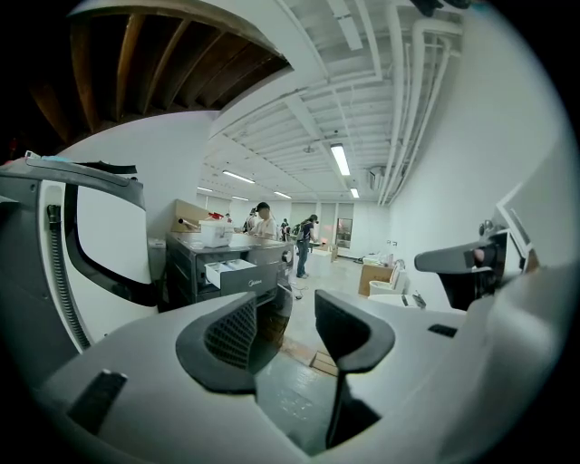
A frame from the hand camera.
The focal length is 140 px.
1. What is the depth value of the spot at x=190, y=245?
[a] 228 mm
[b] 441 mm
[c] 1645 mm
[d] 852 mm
b
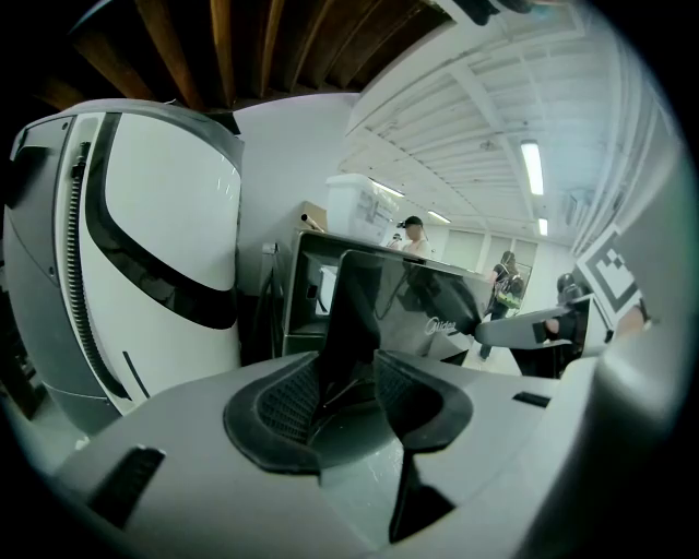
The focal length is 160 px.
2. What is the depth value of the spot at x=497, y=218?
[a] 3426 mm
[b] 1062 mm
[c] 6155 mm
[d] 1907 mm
a
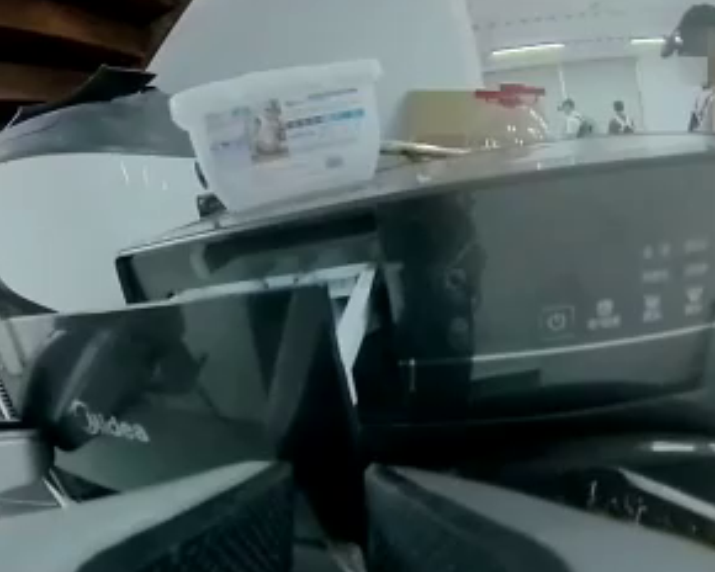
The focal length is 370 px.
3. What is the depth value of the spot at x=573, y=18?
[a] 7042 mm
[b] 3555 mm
b
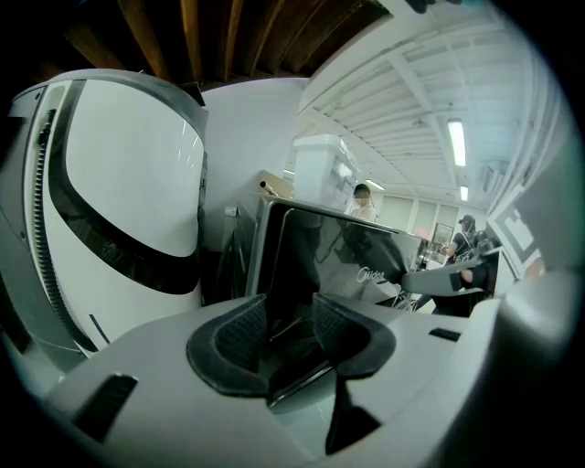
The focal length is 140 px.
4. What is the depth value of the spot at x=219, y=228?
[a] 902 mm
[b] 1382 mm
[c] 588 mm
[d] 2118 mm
b
